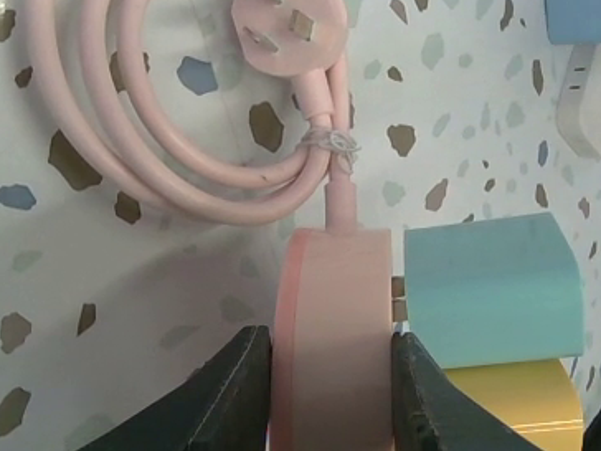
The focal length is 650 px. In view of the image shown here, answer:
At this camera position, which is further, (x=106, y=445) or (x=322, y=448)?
(x=322, y=448)

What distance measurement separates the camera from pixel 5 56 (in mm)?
180

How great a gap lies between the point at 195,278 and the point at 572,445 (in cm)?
13.1

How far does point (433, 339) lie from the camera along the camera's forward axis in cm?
15.3

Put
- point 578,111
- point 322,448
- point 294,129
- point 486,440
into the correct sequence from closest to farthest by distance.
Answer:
1. point 486,440
2. point 322,448
3. point 294,129
4. point 578,111

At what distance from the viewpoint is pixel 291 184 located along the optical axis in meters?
0.215

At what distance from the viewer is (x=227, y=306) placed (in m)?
0.234

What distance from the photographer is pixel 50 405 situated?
195 millimetres

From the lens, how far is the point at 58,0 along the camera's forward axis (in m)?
0.187

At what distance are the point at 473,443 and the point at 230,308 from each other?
0.162 meters

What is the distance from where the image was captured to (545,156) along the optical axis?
1.244 ft

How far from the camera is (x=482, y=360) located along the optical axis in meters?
0.153

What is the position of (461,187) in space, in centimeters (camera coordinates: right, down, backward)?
(8.3, -1.9, -32.4)

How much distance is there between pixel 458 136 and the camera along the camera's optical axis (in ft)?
1.043

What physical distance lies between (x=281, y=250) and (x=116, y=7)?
0.102m

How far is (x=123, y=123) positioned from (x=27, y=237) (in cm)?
4.1

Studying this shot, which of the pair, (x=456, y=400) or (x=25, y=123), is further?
(x=25, y=123)

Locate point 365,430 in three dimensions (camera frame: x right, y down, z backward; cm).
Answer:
(1.4, 4.3, -13.5)

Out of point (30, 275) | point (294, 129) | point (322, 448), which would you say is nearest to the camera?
point (322, 448)

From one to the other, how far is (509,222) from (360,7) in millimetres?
135

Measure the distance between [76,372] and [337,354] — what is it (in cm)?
9.7

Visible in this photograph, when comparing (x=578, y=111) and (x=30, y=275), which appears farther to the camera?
(x=578, y=111)

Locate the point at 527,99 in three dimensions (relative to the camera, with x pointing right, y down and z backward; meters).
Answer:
(0.130, -0.072, -0.360)
